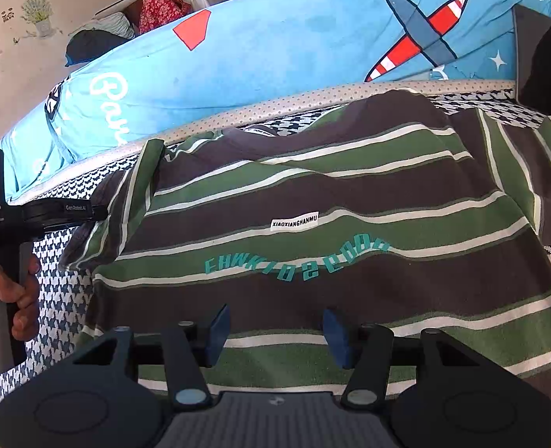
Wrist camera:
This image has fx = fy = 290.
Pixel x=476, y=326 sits 4.9 inches from the camera.
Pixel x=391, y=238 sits 7.1 inches from the camera.
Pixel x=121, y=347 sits 2.7 inches from the camera.
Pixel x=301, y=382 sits 5.4 inches from the camera.
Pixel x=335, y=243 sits 7.6 inches from the camera.
